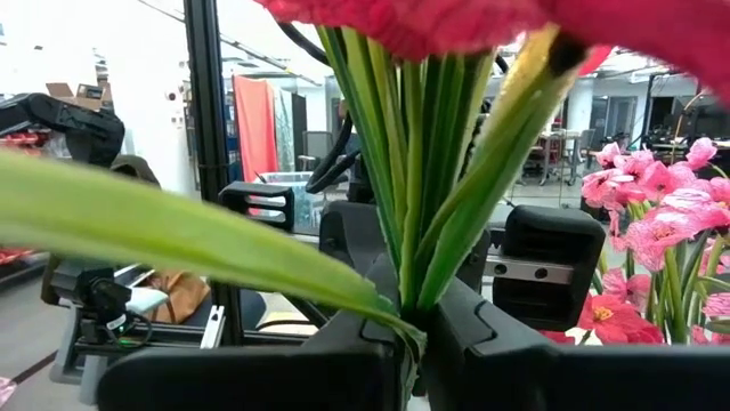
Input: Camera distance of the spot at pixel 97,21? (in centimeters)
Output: 353.5cm
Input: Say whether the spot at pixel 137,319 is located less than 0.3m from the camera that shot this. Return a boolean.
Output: false
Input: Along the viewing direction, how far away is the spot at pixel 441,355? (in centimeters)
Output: 7.4cm
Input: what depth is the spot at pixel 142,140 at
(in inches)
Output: 145.2in
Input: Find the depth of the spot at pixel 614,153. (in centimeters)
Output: 28.7cm
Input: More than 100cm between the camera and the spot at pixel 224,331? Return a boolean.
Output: false
